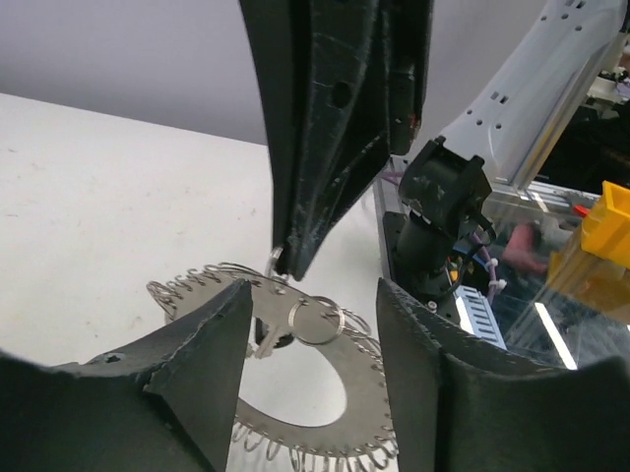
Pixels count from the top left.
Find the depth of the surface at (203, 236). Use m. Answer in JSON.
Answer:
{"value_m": 0.44}
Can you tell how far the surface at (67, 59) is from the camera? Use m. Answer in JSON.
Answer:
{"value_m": 0.64}
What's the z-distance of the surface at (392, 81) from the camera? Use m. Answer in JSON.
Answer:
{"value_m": 0.16}
